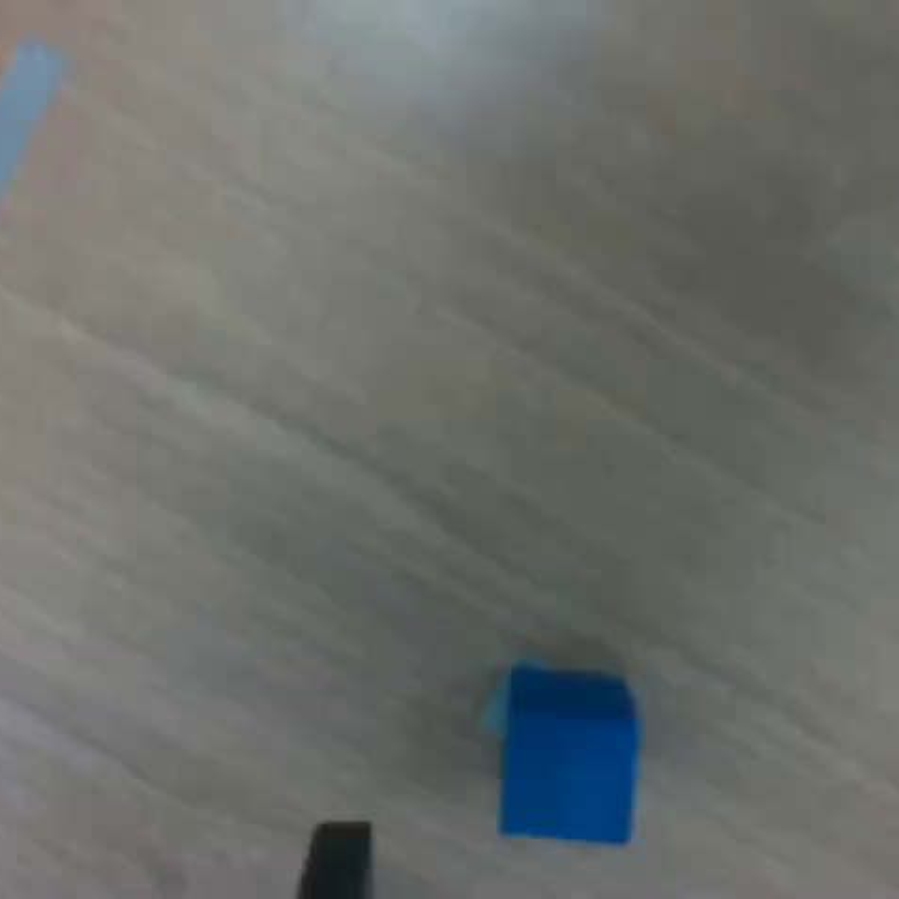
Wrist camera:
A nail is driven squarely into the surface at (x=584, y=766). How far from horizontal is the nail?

about 87 degrees

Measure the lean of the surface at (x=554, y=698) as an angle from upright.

about 1 degree

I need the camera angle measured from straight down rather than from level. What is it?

about 8 degrees

